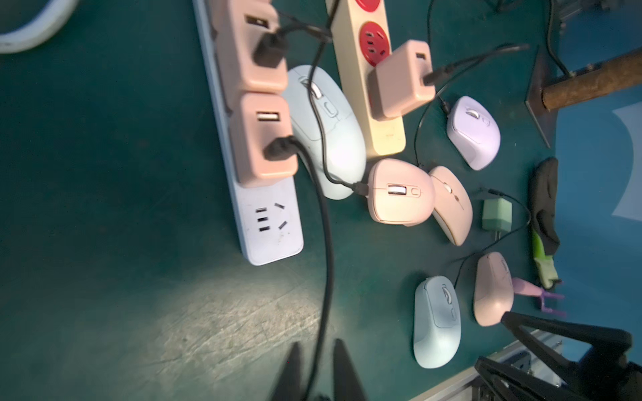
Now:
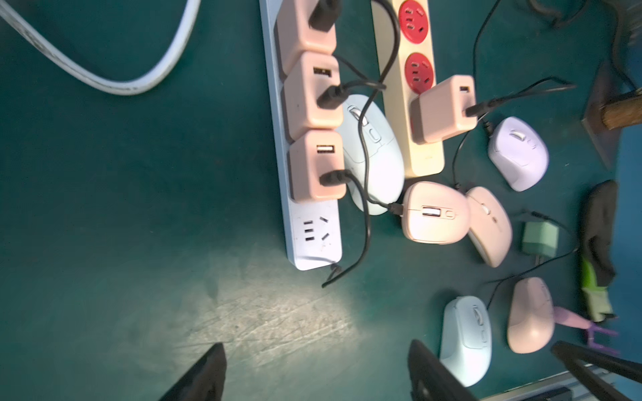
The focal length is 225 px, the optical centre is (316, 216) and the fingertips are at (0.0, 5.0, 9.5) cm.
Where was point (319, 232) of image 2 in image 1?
[275, 220]
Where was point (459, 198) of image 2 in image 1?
[423, 176]
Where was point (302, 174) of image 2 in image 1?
[242, 148]
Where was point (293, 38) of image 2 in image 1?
out of view
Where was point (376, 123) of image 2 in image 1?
[331, 96]
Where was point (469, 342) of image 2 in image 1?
[440, 321]
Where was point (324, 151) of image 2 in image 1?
[267, 119]
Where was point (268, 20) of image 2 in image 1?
out of view
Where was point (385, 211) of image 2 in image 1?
[349, 193]
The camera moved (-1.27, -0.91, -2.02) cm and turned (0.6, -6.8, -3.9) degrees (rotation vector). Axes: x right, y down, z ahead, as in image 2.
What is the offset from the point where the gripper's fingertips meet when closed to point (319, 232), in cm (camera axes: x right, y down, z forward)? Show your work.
Match in image 1: (275, 220)
Lens distortion: small
Without the rotation = (275, 220) rotated by (-0.6, 6.8, 3.9) degrees = (302, 220)
Shift in x = 302 - 319 = -17 px
Pixels from centre = 302 - 316 = -14 px
Depth = (focal length * move right - pixels from centre * move ahead) / shift = (225 * (-1.27) - (-14) * (-2.02)) / (-17) = (-285.75 - 28.28) / (-17) = -314.03 / (-17) = 18.5 cm
Right of the camera = (x - centre x) * depth / focal length = (319 - 316) * 18.5 / 225 = 0.2 cm
Down from the camera = (y - centre y) * depth / focal length = (232 - 216) * 18.5 / 225 = 1.3 cm
Offset = (right, down, depth) - fingertips = (0.2, 1.3, 18.5) - (0.0, 5.0, 9.5) = (0.2, -3.7, 9.0) cm
Between the fingers? no
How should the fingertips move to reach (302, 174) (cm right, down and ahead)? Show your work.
Match in image 1: (242, 148)
Lens distortion: small
Without the rotation = (242, 148) rotated by (-0.6, 6.8, 3.9) degrees = (275, 149)
Shift in x = 275 - 302 = -27 px
Pixels from centre = 275 - 316 = -41 px
Depth = (focal length * move right - pixels from centre * move ahead) / shift = (225 * (-1.27) - (-41) * (-2.02)) / (-27) = (-285.75 - 82.82) / (-27) = -368.57 / (-27) = 13.7 cm
Right of the camera ≈ -0.9 cm
Down from the camera ≈ -2.4 cm
Offset = (right, down, depth) - fingertips = (-0.9, -2.4, 13.7) - (0.0, 5.0, 9.5) = (-0.9, -7.4, 4.2) cm
Between the fingers? no
